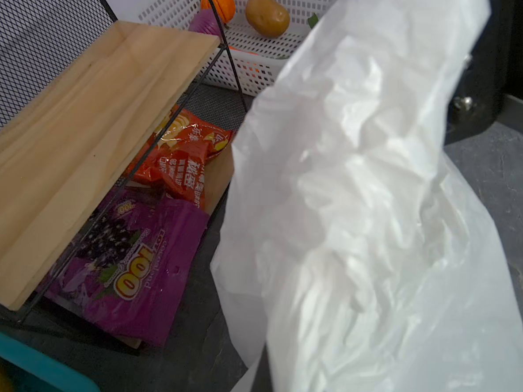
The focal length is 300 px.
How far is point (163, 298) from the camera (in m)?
0.295
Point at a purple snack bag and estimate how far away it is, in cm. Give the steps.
Pixel: (120, 283)
Endpoints: (102, 328), (151, 190)
Span in pixels = sqrt((151 - 102)**2 + (328 - 190)**2) = 146 px
Physical span ~ 14.2 cm
Depth = focal length * physical span / span in pixels = 300 * 14.2 / 146 = 29.2 cm
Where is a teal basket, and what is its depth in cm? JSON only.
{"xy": [59, 383], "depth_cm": 22.5}
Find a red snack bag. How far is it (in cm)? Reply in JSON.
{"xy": [191, 142], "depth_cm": 39.8}
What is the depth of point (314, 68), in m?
0.074
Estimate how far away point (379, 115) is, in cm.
6.7
